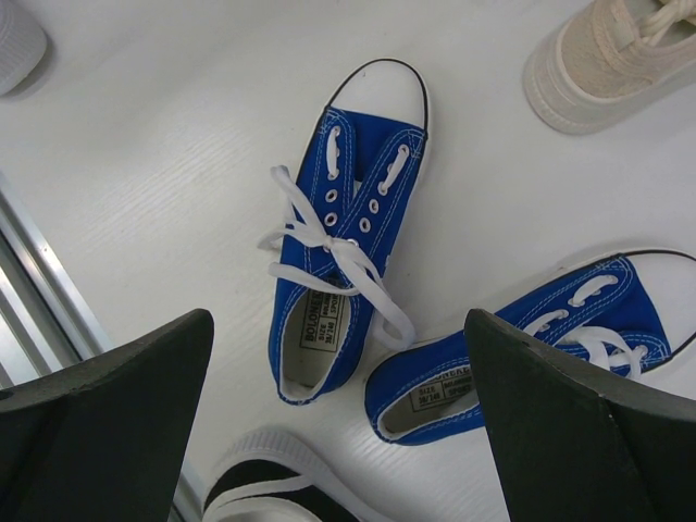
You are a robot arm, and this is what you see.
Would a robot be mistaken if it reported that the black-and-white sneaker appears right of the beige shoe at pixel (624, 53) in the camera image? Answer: yes
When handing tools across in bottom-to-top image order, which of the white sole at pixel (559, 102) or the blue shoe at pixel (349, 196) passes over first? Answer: the blue shoe
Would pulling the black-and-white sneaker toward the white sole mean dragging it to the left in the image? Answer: no
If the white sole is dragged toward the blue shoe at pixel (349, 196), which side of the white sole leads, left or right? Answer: left
